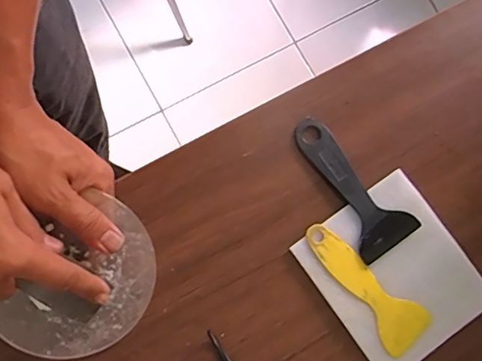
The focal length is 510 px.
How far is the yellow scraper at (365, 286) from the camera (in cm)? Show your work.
Endpoints: (305, 236), (419, 336)
Physical size ≈ 12.8 cm
Apparent size = √((419 − 305)² + (336 − 236)²) = 152 px
Depth = focal length × physical size ÷ apparent size = 510 × 12.8 ÷ 152 = 42.9 cm
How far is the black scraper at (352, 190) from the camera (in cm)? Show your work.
Endpoints: (302, 120), (395, 246)
Physical size ≈ 13.5 cm
Apparent size = √((395 − 302)² + (246 − 120)²) = 157 px
Depth = focal length × physical size ÷ apparent size = 510 × 13.5 ÷ 157 = 43.9 cm
